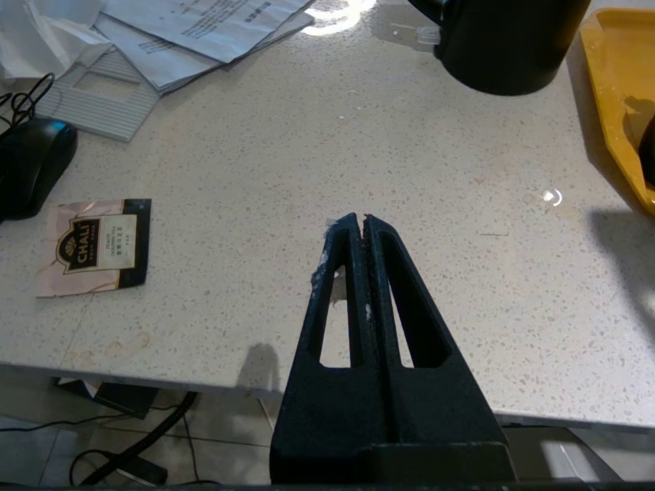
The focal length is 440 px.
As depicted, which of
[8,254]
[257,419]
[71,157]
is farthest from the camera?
[257,419]

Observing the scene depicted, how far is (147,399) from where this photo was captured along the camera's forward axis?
110.3 cm

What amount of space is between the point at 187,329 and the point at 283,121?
0.777 ft

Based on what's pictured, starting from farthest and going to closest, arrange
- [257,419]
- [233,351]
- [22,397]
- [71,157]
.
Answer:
[257,419] > [22,397] > [71,157] > [233,351]

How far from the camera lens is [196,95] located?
47.7cm

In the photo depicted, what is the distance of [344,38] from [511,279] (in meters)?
0.34

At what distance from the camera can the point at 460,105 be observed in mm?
475

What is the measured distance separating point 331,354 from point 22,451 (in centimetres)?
109.6

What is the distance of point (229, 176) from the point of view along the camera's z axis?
424 millimetres

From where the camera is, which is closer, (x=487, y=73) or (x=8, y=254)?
(x=8, y=254)

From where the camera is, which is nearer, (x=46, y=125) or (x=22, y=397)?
(x=46, y=125)

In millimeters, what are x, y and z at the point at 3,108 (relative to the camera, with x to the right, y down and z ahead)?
(-346, -147, 459)

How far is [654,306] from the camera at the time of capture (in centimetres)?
36.3

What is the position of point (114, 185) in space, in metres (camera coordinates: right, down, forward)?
(-0.204, -0.058, 0.416)

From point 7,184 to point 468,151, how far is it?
437 millimetres

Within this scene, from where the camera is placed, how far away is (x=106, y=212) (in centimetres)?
39.3

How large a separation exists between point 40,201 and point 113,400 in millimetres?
768

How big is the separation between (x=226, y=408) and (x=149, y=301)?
2.877ft

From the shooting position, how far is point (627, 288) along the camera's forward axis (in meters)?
0.37

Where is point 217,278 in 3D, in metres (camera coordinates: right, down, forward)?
(-0.094, 0.028, 0.373)

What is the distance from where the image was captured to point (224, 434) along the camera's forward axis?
112.2cm

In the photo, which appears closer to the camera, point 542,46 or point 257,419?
point 542,46

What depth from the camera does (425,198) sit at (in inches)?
16.38
